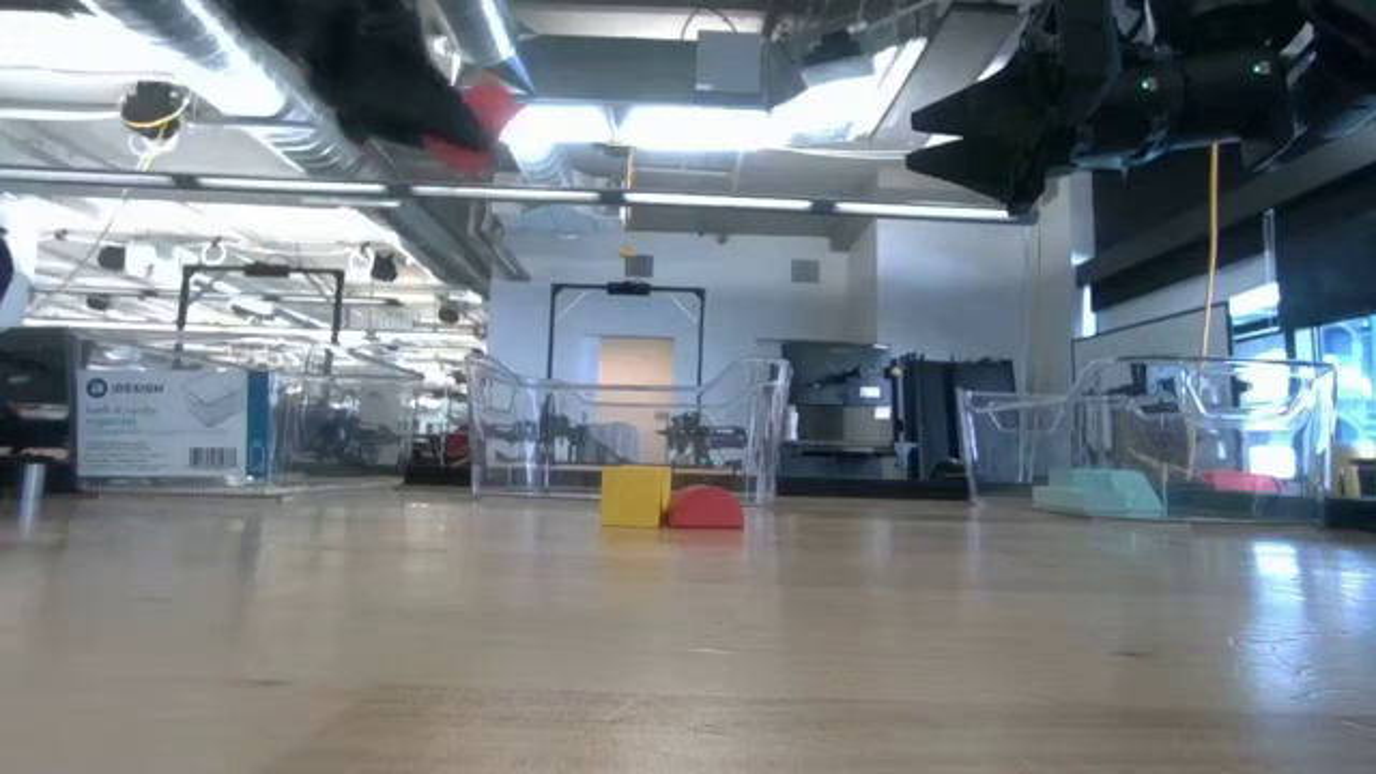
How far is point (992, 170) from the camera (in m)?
0.494
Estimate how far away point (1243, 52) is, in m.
0.413
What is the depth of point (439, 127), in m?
0.394
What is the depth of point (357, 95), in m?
0.367
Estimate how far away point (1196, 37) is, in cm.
43.4
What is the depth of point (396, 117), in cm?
38.7
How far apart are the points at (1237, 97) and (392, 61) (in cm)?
48.3
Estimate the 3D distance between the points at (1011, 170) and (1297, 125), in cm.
15.5
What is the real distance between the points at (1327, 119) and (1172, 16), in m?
0.110
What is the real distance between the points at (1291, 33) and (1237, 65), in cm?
3.8
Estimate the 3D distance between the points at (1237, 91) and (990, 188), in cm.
14.2
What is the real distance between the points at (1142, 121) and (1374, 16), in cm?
11.3
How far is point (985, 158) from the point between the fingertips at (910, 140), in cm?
6.2
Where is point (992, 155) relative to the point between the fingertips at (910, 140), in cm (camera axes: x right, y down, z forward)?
6.3, 0.4, 1.7
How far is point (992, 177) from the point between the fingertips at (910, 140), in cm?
6.7
